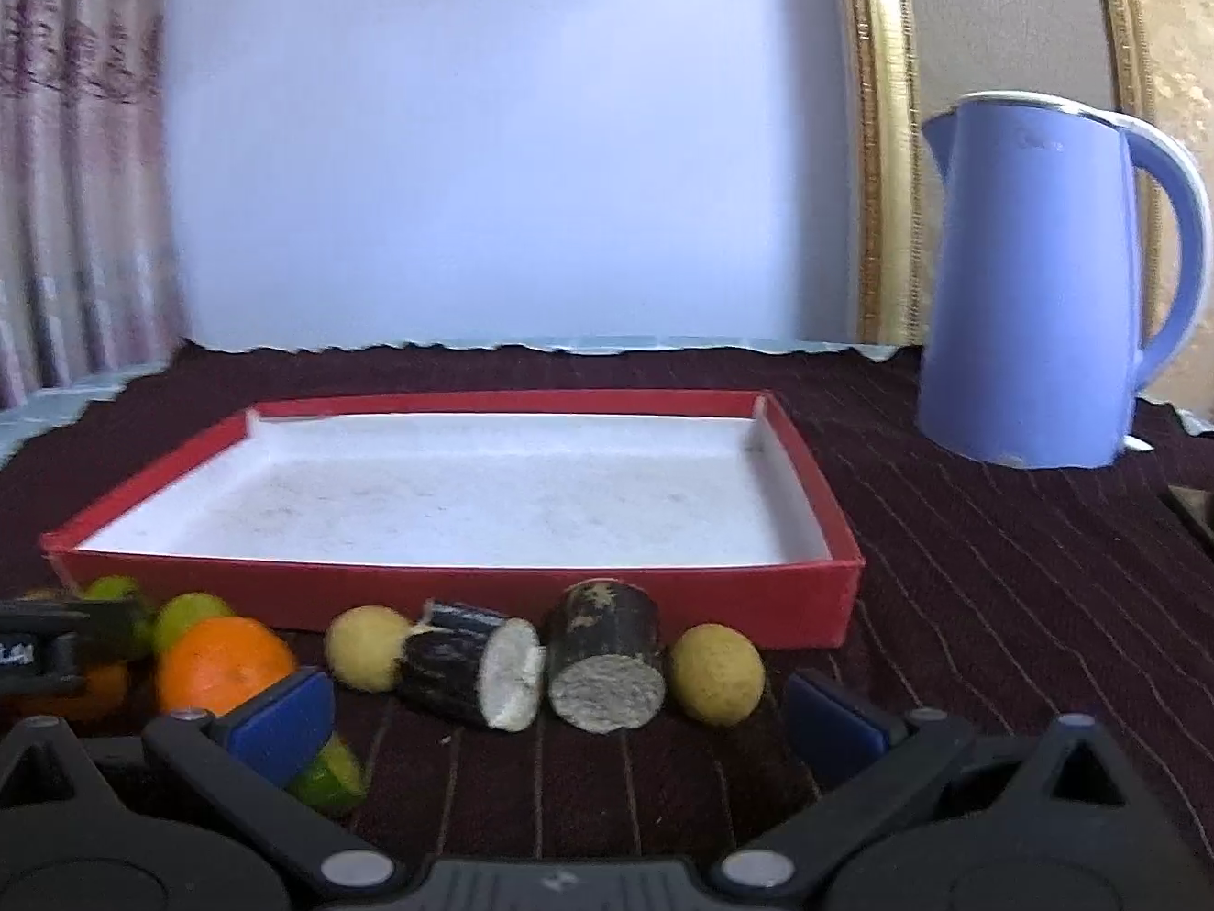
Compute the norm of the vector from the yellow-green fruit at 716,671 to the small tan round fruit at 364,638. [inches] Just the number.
4
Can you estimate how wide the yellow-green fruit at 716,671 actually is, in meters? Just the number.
0.03
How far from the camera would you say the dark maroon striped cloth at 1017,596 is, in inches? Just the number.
9
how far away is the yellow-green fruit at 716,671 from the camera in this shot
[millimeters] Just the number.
181
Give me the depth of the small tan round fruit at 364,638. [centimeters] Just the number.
20
